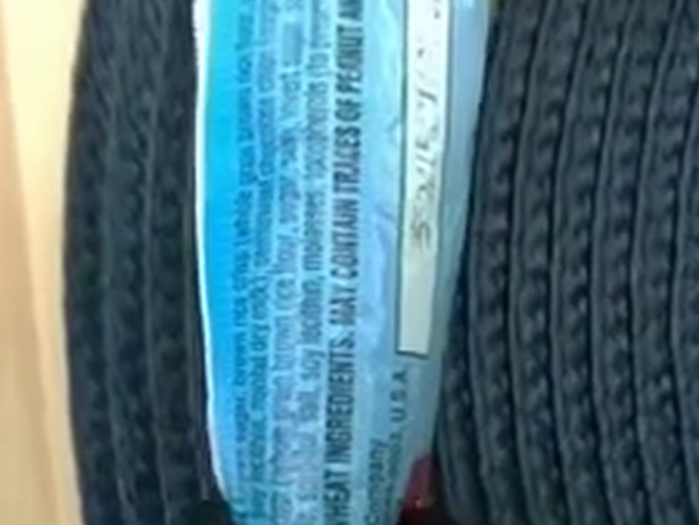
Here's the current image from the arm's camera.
Prompt: Answer this for the image: pixel [377, 175] closer to the camera than pixel [629, 445]?
Response: Yes

Prompt: which is deeper pixel [116, 147] or pixel [284, 91]
Response: Pixel [116, 147]

Prompt: Less than 20 centimeters between the lens and pixel [442, 163]?
Response: Yes

Prompt: I want to know how far pixel [88, 91] is from the camera. Use centimetres. Roughly is fine.
Response: 12 centimeters

Prompt: What distance is pixel [4, 203] from the camera at? Use centimetres. Roughly is fine.
Response: 12 centimeters

